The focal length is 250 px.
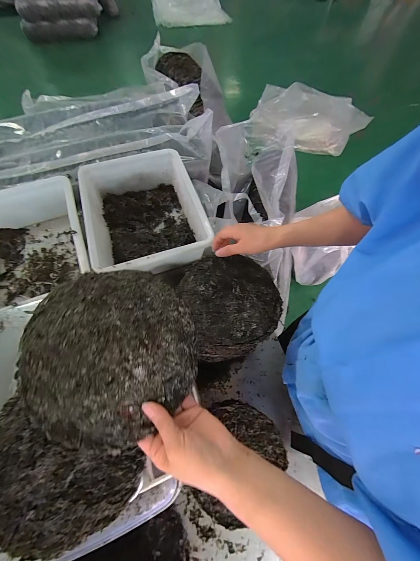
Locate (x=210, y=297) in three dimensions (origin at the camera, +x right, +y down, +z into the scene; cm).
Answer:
(0.0, 3.4, 49.6)

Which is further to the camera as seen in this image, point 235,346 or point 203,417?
point 235,346

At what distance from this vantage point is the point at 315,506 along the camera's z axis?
24.8 cm

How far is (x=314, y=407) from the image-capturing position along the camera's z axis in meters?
0.358

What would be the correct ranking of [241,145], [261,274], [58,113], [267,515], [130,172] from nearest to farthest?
[267,515] → [261,274] → [130,172] → [58,113] → [241,145]

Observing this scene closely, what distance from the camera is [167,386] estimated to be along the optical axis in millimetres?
292

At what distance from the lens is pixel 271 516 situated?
22.9 cm

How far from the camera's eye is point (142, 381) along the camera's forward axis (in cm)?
28.5

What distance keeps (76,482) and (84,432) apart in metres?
0.095

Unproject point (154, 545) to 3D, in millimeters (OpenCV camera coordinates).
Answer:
(-110, 521, 484)

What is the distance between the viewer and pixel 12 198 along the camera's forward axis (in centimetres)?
60.7

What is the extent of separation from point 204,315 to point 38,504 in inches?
13.01

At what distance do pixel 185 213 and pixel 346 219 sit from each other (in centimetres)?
45.9

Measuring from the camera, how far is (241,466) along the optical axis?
0.828ft

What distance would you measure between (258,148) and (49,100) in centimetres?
88.5

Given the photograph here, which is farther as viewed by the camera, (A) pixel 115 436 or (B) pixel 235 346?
(B) pixel 235 346

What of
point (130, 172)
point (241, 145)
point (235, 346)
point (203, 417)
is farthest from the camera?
point (241, 145)

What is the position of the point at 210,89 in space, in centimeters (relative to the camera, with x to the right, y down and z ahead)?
(0.2, -82.8, 106.7)

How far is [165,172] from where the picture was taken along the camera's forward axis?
2.525ft

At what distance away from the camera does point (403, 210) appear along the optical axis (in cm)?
23.5

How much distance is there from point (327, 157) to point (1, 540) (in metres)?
2.816

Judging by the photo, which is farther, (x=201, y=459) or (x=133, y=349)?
(x=133, y=349)

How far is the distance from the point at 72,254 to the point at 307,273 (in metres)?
1.172
